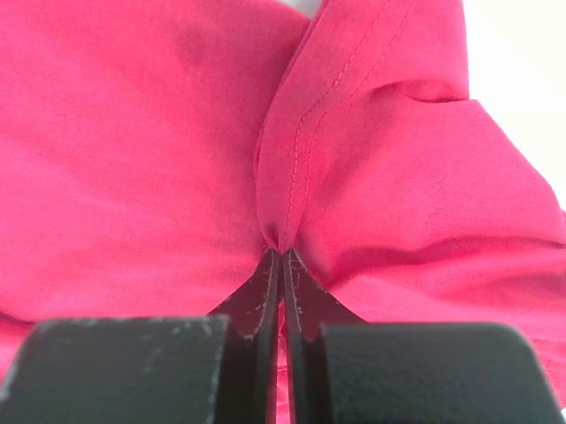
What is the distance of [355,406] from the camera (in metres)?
0.029

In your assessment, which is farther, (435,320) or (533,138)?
(435,320)

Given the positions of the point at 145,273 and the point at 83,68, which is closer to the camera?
the point at 83,68

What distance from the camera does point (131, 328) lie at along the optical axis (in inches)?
1.31

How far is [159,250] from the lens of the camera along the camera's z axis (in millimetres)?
151

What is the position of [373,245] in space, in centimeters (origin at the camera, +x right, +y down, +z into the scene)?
(4.0, 1.3, 15.2)

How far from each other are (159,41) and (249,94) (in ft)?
0.112

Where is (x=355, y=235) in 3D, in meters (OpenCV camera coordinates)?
(0.031, 0.008, 0.150)

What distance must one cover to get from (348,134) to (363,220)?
37 mm

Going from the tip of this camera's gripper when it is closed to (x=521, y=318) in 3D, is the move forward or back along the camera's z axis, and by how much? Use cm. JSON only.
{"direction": "forward", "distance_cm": 2.3}

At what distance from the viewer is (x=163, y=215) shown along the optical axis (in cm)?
14.5

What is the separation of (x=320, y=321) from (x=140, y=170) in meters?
0.097

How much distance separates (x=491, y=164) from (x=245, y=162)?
0.322ft

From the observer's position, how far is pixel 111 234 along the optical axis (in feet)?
0.482

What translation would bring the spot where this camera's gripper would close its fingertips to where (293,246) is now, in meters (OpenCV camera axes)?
(0.005, -0.005, 0.001)

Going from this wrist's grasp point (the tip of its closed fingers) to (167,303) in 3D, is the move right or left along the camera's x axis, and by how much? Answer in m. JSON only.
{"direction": "left", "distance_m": 0.055}

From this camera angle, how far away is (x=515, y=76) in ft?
0.437

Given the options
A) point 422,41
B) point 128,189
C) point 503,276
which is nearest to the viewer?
point 422,41

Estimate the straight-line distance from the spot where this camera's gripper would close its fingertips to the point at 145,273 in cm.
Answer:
6.2

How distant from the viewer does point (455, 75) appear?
0.117 metres

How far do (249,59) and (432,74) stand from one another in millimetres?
63

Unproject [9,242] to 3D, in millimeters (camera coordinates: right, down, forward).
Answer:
(-116, 11, 145)

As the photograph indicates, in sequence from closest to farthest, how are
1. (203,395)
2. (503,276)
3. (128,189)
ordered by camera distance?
(203,395) < (128,189) < (503,276)

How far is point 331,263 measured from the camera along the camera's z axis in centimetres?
15.6

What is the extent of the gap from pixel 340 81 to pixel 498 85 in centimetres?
6.7

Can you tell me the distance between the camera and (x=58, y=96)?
12.1cm

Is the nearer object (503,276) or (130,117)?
(130,117)
